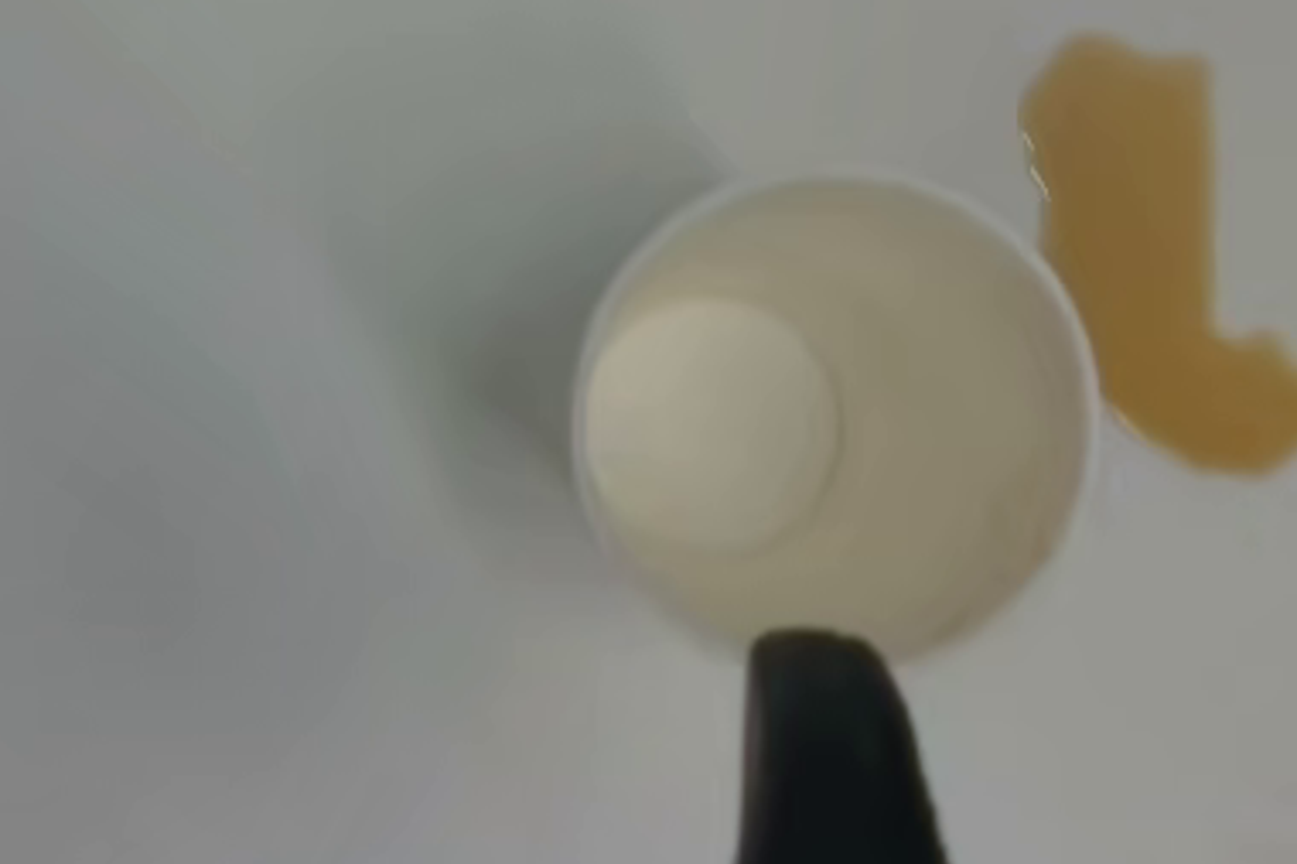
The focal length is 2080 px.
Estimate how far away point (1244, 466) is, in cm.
50.8
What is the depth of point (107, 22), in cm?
49.3
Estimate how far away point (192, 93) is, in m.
0.495
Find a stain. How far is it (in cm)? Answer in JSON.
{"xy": [1121, 121], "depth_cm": 51.3}
